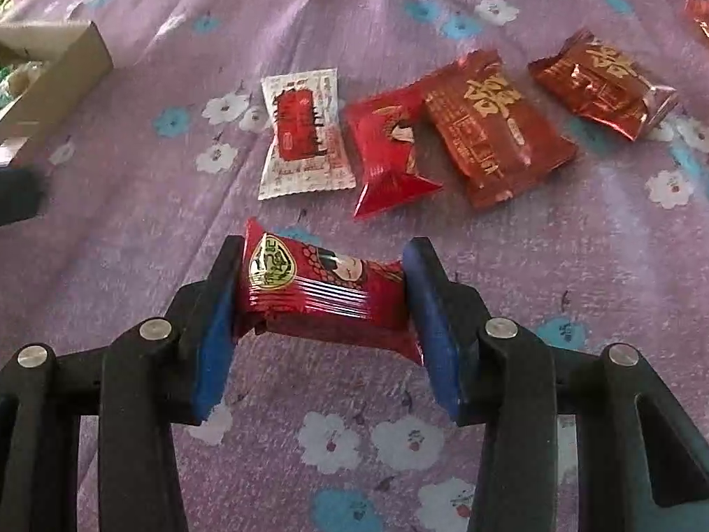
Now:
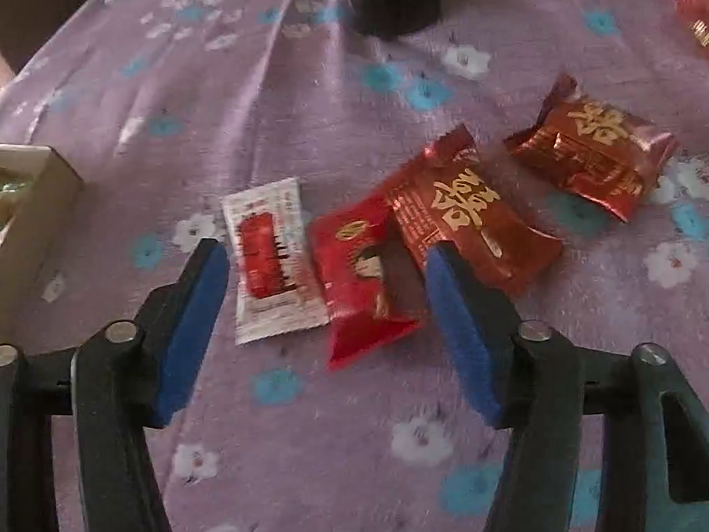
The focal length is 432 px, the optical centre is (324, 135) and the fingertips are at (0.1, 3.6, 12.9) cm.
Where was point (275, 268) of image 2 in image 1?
[310, 133]
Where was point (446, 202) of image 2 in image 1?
[477, 94]
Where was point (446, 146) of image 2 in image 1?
[478, 59]
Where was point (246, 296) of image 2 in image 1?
[275, 156]
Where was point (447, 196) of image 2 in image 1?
[479, 90]
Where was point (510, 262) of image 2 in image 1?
[531, 152]
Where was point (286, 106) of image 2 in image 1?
[330, 19]
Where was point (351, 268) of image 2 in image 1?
[387, 134]
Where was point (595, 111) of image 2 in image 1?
[609, 52]
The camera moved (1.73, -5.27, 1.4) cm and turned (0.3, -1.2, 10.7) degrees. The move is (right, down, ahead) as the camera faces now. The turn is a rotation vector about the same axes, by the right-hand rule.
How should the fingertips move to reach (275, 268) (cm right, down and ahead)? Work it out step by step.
Same point in image 1: (310, 133)
Lens distortion: small
Without the rotation = (310, 133) rotated by (-0.3, 1.2, -10.7) degrees = (319, 137)
Shift in y = 137 - 268 = -131 px
Pixels from centre = 137 - 135 = 2 px
Depth = (focal length * move down - pixels from centre * move ahead) / shift = (432 * (-5.27) - 2 * 1.4) / (-131) = (-2276.64 - 2.8) / (-131) = -2279.44 / (-131) = 17.4 cm
Right of the camera = (x - centre x) * depth / focal length = (275 - 324) * 17.4 / 432 = -2.0 cm
Down from the camera = (y - centre y) * depth / focal length = (268 - 135) * 17.4 / 432 = 5.4 cm
Offset = (right, down, depth) - fingertips = (-2.0, 5.4, 17.4) - (0.1, 3.6, 12.9) = (-2.1, 1.8, 4.5) cm
Between the fingers? no
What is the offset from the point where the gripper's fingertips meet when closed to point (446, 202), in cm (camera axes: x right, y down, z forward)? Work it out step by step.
Same point in image 1: (477, 94)
Lens distortion: small
Without the rotation = (477, 94) rotated by (-0.3, 1.2, -10.7) degrees = (477, 67)
Shift in y = 67 - 202 = -135 px
Pixels from centre = 67 - 135 = -68 px
Depth = (focal length * move down - pixels from centre * move ahead) / shift = (432 * (-5.27) - (-68) * 1.4) / (-135) = (-2276.64 - (-95.2)) / (-135) = -2181.44 / (-135) = 16.2 cm
Right of the camera: about 4.7 cm
Down from the camera: about 2.6 cm
Offset = (right, down, depth) - fingertips = (4.7, 2.6, 16.2) - (0.1, 3.6, 12.9) = (4.6, -1.0, 3.3) cm
Between the fingers? no
